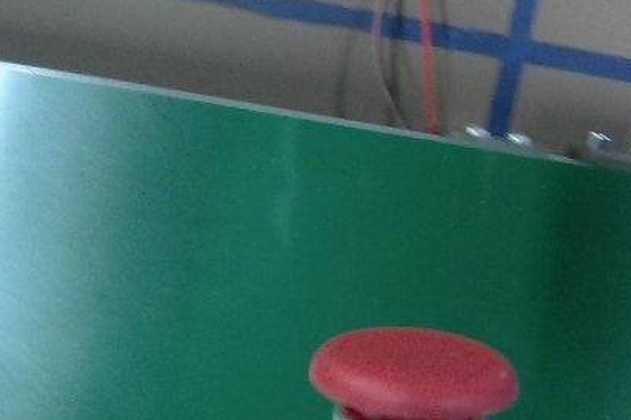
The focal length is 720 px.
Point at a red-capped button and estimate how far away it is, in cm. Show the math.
Position in the image: (423, 380)
Edge pixels: (310, 374), (518, 385)
Size in the image = sqrt((518 - 310)^2 + (385 - 374)^2) = 208 px
True size ≈ 4.2 cm
Distance = focal length * true size / size in the image = 720 * 4.2 / 208 = 14.5 cm
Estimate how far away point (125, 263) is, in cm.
24.6
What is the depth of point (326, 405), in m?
0.254
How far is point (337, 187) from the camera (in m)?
0.242
